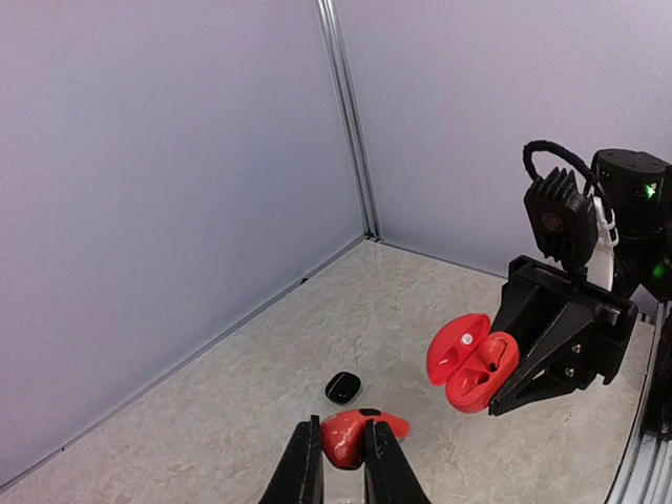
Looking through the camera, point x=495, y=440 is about 16.2 inches away.
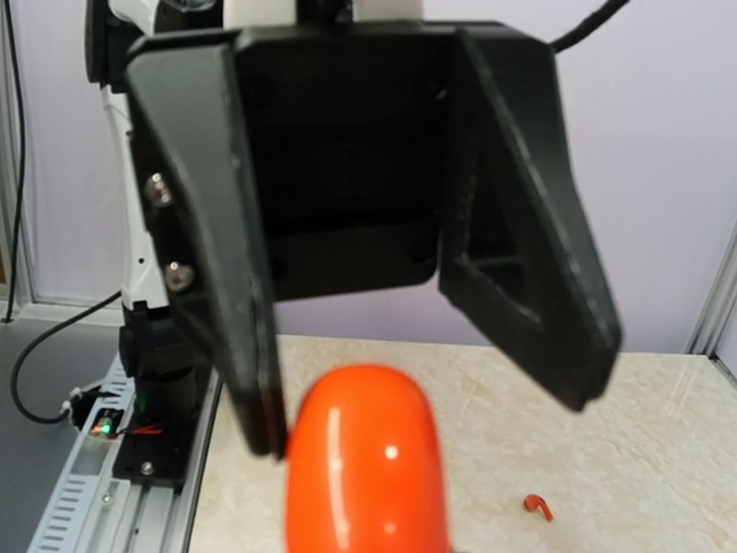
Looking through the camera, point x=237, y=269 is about 3.1 inches away.
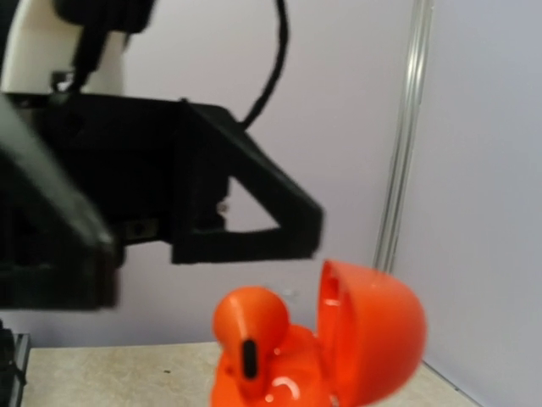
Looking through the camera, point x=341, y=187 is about 35.0 inches away.
